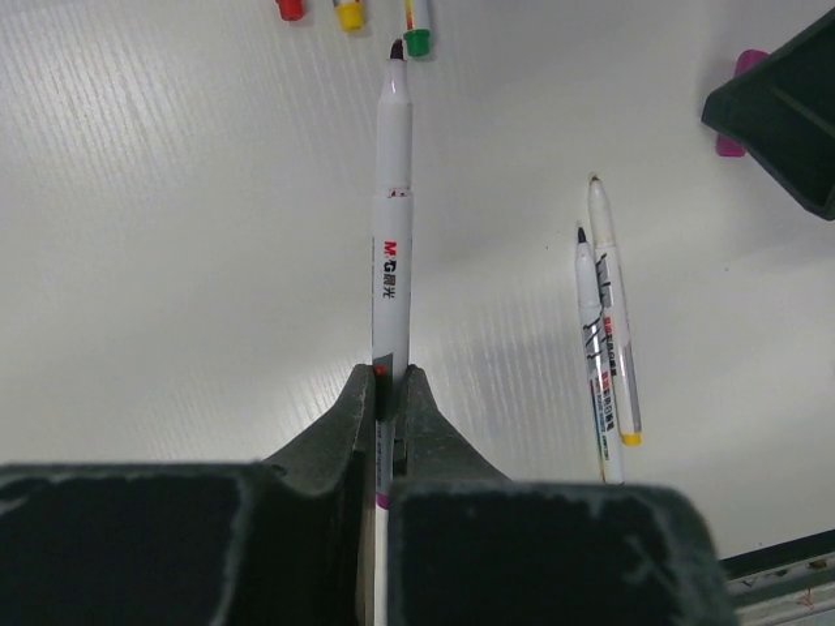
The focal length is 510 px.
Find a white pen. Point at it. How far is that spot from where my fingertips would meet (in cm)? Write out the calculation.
Where the fingertips would meet: pixel (420, 381), depth ≈ 14.9 cm
White pen: pixel (619, 342), depth ≈ 23.5 cm
Ahead = object depth - fingertip depth = 23.5 - 14.9 = 8.6 cm
Right of the fingertips ≈ 9.3 cm
Down from the fingertips ≈ -0.7 cm
Distance = sqrt(ahead^2 + right^2 + down^2) = sqrt(8.6^2 + 9.3^2 + (-0.7)^2) = 12.7 cm
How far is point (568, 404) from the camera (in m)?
0.248
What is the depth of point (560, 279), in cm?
23.3
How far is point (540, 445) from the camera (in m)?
0.252
